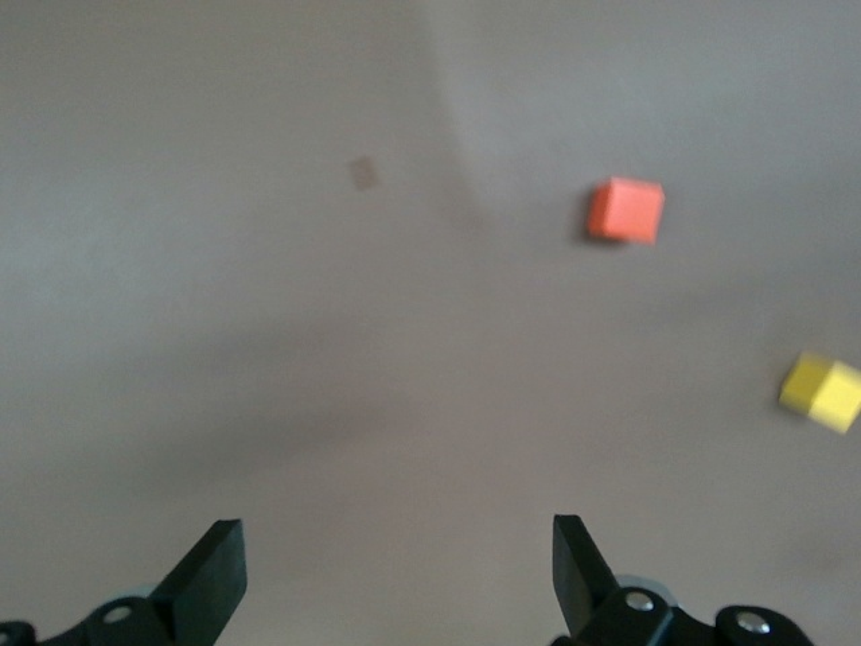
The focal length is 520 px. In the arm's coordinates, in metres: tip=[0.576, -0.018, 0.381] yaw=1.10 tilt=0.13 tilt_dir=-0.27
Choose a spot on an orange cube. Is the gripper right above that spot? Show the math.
Orange cube: pixel (626, 210)
Spot straight below the gripper: (414, 308)
Gap right in the picture ≈ 0.201 m
Gap up in the picture ≈ 0.096 m
Picture right, in the arm's axes = (cos(yaw), sin(yaw)) = (cos(1.10), sin(1.10)) = (0.454, 0.891)
Picture up, in the arm's axes = (-sin(yaw), cos(yaw)) = (-0.891, 0.454)
Move = gap right · picture right + gap up · picture up = 0.201 · (0.454, 0.891) + 0.096 · (-0.891, 0.454) = (0.006, 0.223) m
Target = tip + move = (0.576, -0.018) + (0.006, 0.223) = (0.582, 0.205) m
Length of the move = √(0.006² + 0.223²) = 0.223 m
Lined up (within 0.02 m)? 0.223 ≥ 0.02, so no
